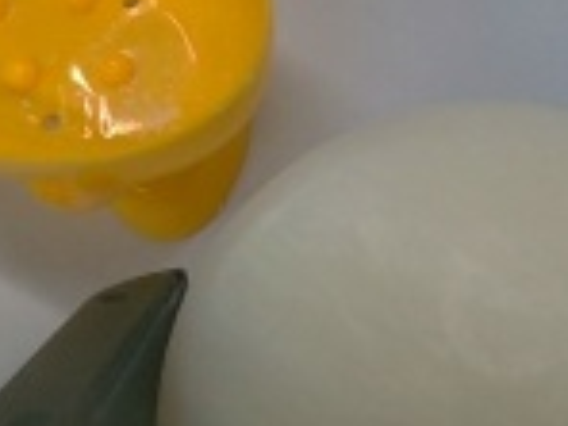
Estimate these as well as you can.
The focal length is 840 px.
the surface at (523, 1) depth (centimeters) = 19
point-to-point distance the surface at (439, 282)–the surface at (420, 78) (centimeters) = 13
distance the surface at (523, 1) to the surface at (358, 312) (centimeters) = 14
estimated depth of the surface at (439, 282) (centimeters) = 7
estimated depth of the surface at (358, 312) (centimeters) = 7
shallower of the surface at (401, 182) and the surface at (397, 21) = surface at (401, 182)
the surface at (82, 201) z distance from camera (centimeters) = 16
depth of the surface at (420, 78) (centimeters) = 19
